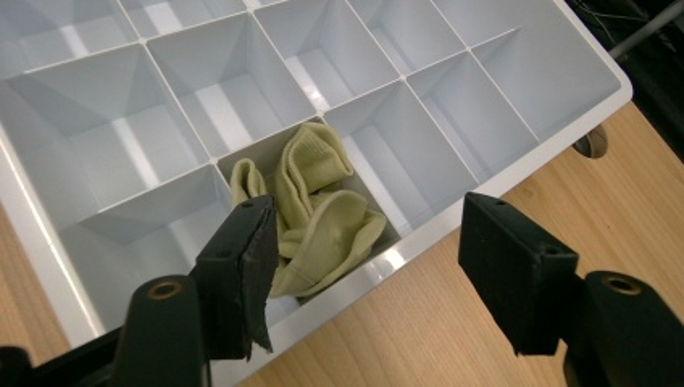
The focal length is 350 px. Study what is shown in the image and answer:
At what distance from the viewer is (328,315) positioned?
0.410ft

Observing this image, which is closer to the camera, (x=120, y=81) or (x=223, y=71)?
(x=120, y=81)

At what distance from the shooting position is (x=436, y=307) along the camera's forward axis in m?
0.222

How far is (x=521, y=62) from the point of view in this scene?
0.853 ft

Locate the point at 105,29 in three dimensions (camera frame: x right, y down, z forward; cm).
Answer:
(-14.9, -10.4, 22.0)

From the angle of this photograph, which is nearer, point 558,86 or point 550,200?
point 558,86

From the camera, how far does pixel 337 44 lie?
246 millimetres

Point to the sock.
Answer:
(312,213)

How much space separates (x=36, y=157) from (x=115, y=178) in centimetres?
6.4

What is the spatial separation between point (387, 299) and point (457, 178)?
85 mm

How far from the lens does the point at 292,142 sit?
0.174 metres

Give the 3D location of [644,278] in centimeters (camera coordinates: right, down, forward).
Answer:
(24.0, 6.6, 27.5)

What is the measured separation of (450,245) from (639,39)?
5.038 ft

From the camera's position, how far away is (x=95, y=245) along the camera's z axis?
14.5cm

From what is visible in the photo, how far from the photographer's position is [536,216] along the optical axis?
0.872ft

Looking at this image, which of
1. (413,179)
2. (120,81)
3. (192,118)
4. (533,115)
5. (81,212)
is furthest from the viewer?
(533,115)

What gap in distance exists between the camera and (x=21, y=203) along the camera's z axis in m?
0.116

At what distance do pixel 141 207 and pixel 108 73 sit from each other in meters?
0.073
